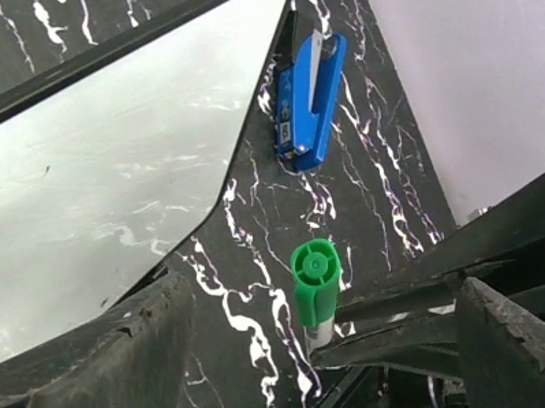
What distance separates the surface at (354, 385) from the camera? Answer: 54.6 cm
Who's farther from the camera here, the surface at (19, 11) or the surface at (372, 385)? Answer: The surface at (372, 385)
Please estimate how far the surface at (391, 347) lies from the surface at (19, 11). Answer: 33.2 cm
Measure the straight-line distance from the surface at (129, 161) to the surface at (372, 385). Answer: 38.8 cm
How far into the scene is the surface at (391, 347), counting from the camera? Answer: 19.8 cm
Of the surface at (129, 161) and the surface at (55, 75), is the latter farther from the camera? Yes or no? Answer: No
